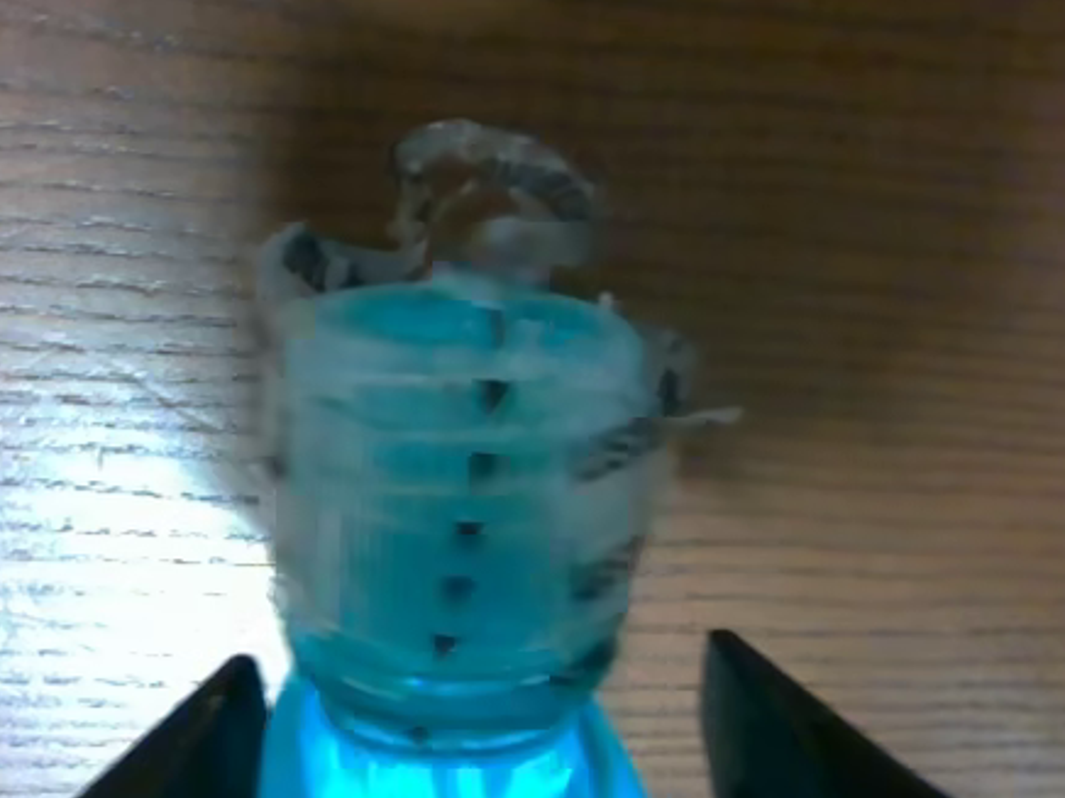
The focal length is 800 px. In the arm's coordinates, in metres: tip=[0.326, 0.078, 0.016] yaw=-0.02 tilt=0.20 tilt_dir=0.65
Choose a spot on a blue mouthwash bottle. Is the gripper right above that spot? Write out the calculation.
Blue mouthwash bottle: pixel (462, 399)
Where the gripper would land: (462, 714)
Gap right in the picture ≈ -0.001 m
Gap up in the picture ≈ 0.041 m
Picture right, in the arm's axes = (cos(yaw), sin(yaw)) = (cos(-0.02), sin(-0.02)) = (1.000, -0.020)
Picture up, in the arm's axes = (-sin(yaw), cos(yaw)) = (0.020, 1.000)
Move = gap right · picture right + gap up · picture up = -0.001 · (1.000, -0.020) + 0.041 · (0.020, 1.000) = (0.000, 0.041) m
New position = tip + move = (0.326, 0.078) + (0.000, 0.041) = (0.326, 0.119) m
Length of the move = √(0.000² + 0.041²) = 0.041 m
Lined up (within 0.02 m)? 0.041 ≥ 0.02, so no
